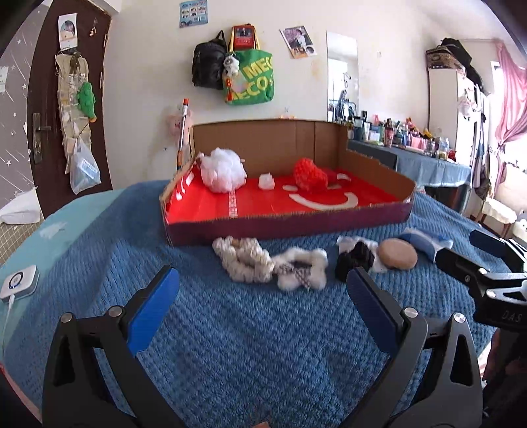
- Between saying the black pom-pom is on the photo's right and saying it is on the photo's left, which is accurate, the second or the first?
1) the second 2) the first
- 2)
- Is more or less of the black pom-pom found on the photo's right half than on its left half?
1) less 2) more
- 2)
